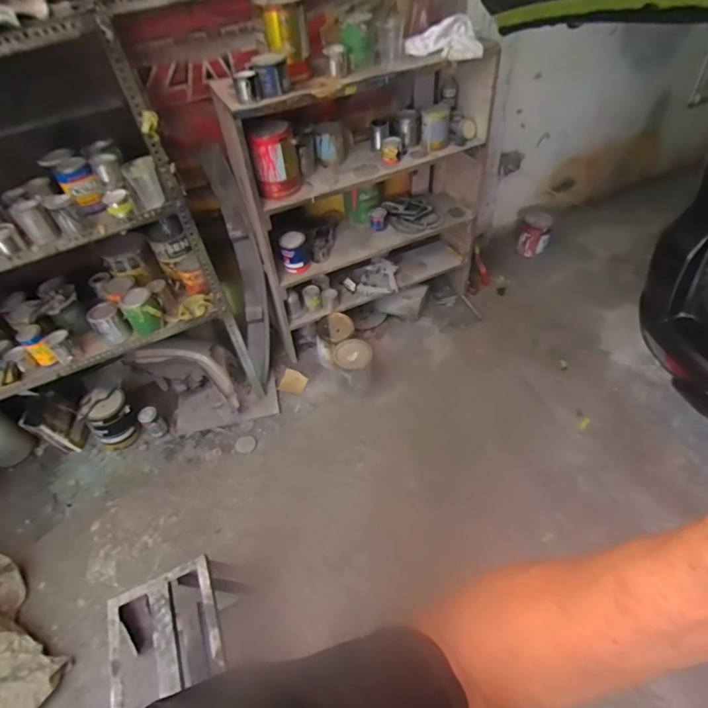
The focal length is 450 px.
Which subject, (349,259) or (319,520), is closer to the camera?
(319,520)

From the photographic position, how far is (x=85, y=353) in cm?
153.2

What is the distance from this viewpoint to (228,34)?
154.8cm

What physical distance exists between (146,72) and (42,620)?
71.80 inches

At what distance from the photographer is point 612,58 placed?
2151 mm

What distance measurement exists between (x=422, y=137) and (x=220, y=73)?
2.519 feet

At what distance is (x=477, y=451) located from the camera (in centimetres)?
169.2

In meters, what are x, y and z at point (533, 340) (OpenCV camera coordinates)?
(0.807, -0.061, 2.024)

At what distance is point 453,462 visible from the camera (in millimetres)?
1658

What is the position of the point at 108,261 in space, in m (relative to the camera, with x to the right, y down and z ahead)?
(-0.848, -0.322, 1.559)

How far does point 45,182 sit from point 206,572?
121.4cm

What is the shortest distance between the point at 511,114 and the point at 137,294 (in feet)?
5.972

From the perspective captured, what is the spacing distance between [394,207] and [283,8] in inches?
31.61

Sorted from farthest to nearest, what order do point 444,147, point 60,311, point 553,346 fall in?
point 553,346 > point 444,147 > point 60,311

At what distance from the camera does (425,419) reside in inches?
69.47

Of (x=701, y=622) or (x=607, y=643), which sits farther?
(x=607, y=643)

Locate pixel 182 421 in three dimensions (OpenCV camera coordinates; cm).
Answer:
(-70.3, 27.9, 185.3)

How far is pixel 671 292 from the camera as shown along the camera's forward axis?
111.6cm

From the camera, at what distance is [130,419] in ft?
5.835

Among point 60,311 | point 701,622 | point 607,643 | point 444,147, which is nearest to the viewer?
point 701,622

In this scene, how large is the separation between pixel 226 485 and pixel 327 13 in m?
1.745

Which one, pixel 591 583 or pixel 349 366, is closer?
pixel 591 583

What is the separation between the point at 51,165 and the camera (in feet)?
4.636
